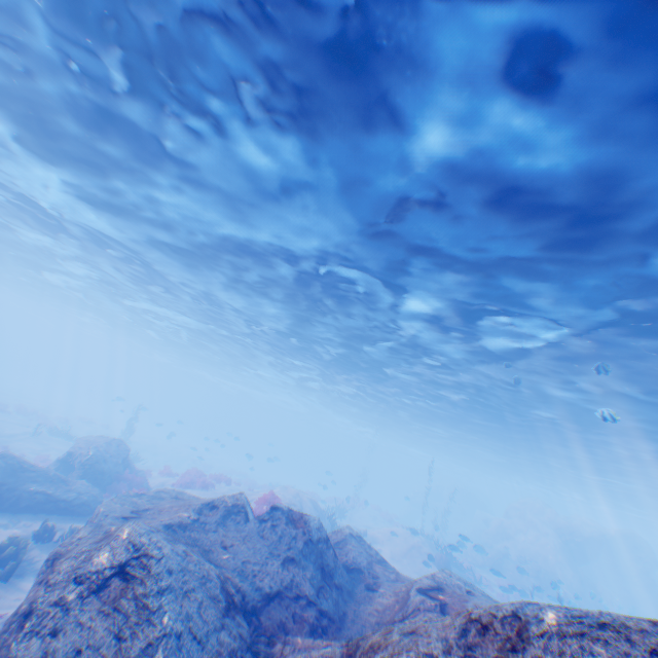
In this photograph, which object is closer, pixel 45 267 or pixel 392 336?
pixel 392 336

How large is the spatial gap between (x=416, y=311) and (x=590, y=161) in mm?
8357

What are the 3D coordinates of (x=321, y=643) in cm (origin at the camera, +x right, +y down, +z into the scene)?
(-13, 521, 546)

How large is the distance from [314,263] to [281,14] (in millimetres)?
8287

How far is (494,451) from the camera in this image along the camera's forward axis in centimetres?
3691

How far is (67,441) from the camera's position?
2792 centimetres

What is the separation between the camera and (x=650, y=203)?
7.00 m

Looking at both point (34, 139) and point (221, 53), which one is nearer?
point (221, 53)

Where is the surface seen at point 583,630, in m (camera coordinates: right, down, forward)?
(2.19, 2.59, 2.83)

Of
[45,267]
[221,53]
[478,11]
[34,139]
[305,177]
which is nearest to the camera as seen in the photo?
[478,11]

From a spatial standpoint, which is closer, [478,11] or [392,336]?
[478,11]

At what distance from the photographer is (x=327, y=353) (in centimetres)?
2472

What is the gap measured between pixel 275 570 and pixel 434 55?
10.7 m

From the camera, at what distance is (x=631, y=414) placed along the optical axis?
16484mm

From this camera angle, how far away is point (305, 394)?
45.6 metres

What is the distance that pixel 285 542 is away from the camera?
804 cm

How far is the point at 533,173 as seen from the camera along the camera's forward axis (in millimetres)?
7277

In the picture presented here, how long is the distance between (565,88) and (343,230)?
21.8 ft

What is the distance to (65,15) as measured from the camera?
770cm

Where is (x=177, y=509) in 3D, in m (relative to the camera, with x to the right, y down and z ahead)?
(-3.86, 4.59, 8.37)

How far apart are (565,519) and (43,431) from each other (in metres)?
50.7

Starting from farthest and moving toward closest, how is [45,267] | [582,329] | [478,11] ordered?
1. [45,267]
2. [582,329]
3. [478,11]

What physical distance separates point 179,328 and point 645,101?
36.4 m
